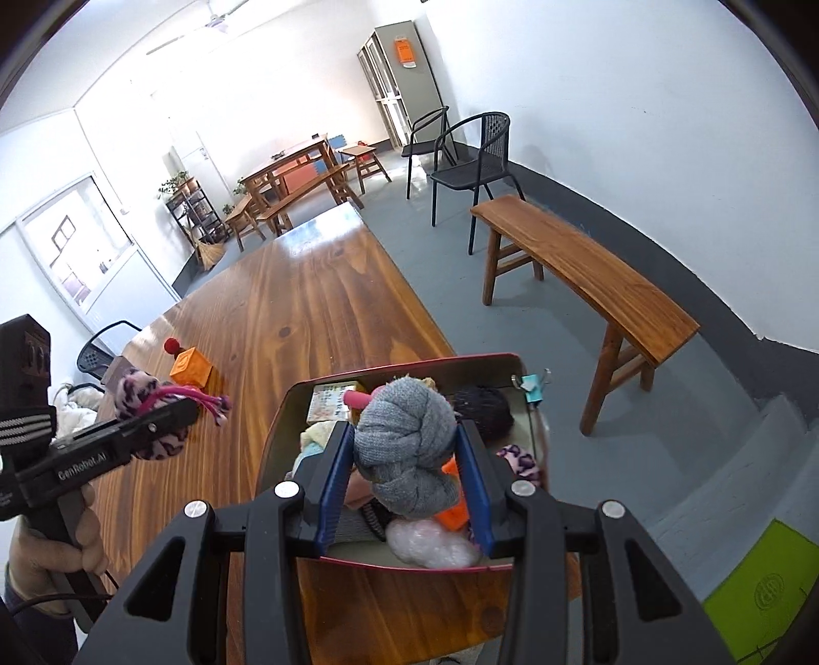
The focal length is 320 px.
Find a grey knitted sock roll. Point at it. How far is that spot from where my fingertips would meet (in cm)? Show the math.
Where the fingertips would meet: pixel (405, 436), depth ≈ 12.9 cm
Grey knitted sock roll: pixel (405, 433), depth ≈ 10.3 cm
Forward = object depth - fingertip depth = 10.3 - 12.9 = -2.6 cm
Right of the fingertips ≈ -0.1 cm
Down from the fingertips ≈ -0.9 cm
Distance = sqrt(forward^2 + right^2 + down^2) = sqrt((-2.6)^2 + (-0.1)^2 + (-0.9)^2) = 2.8 cm
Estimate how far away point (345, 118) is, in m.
3.52
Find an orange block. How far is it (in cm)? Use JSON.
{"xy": [192, 368], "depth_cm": 45.6}
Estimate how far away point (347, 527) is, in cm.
22.6
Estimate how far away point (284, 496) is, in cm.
7.2
